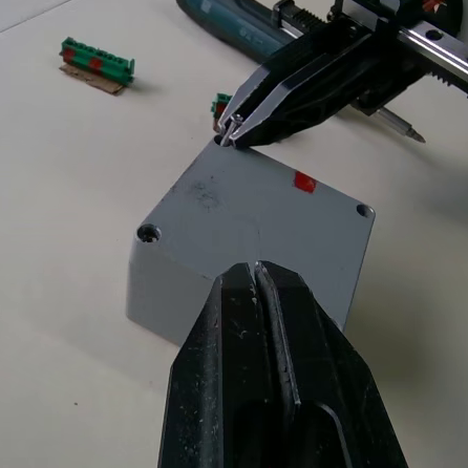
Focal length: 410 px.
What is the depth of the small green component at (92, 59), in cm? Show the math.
Real span ≈ 4.9 cm
Edges: (61, 48), (133, 74)
Apparent span = sqrt((133 - 61)^2 + (74 - 48)^2) = 77 px
Distance = focal length * real span / apparent span = 410 * 4.9 / 77 = 26.1 cm
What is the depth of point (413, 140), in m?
0.324
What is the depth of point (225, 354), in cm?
6.3
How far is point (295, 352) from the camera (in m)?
0.063
